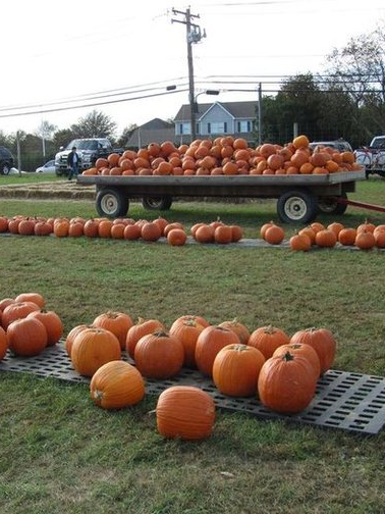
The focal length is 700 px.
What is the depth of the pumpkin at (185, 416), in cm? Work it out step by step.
Edge pixels: (155, 413), (215, 413)
Actual size: about 30.1 cm
Apparent size = 215 - 155 = 60 px
Distance = focal length * actual size / apparent size = 700 * 30.1 / 60 = 351.2 cm
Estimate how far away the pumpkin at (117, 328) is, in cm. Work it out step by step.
Edge pixels: (92, 321), (125, 347)
Actual size: about 28.6 cm
Apparent size = sqrt((125 - 92)^2 + (347 - 321)^2) = 42 px
Distance = focal length * actual size / apparent size = 700 * 28.6 / 42 = 476.7 cm
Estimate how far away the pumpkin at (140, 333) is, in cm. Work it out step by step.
Edge pixels: (126, 352), (160, 321)
Actual size: about 29.9 cm
Apparent size = sqrt((160 - 126)^2 + (352 - 321)^2) = 46 px
Distance = focal length * actual size / apparent size = 700 * 29.9 / 46 = 455.0 cm
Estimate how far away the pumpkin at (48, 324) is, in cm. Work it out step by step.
Edge pixels: (32, 312), (55, 344)
Actual size: about 28.4 cm
Apparent size = sqrt((55 - 32)^2 + (344 - 312)^2) = 39 px
Distance = focal length * actual size / apparent size = 700 * 28.4 / 39 = 509.7 cm
